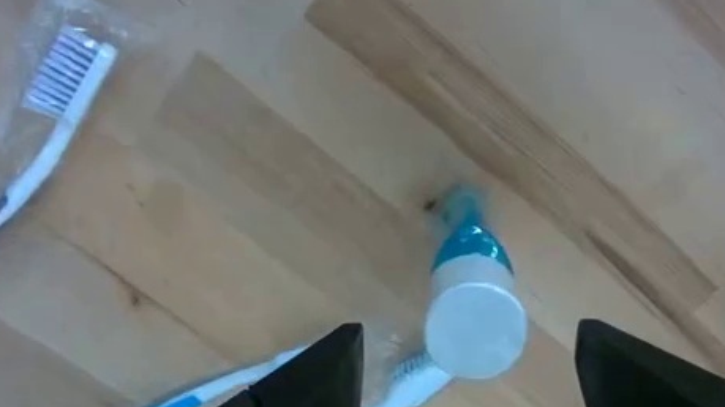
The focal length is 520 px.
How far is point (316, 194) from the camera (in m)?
0.204
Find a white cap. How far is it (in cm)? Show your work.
Pixel: (474, 327)
Endpoints: (427, 316), (525, 316)
Apparent size = 525 − 427 = 98 px
Real size ≈ 2.5 cm
Distance from the camera = focal length × real size ÷ apparent size = 520 × 2.5 ÷ 98 = 13.3 cm
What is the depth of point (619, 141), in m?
0.204
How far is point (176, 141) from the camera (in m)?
0.192
